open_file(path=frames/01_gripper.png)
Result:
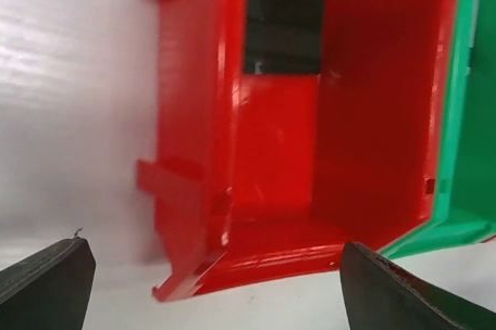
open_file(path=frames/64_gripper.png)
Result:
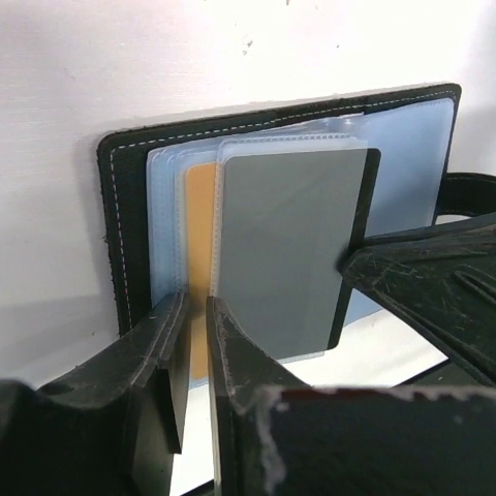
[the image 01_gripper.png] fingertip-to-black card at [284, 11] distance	15 centimetres
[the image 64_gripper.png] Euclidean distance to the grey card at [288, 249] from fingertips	4 centimetres
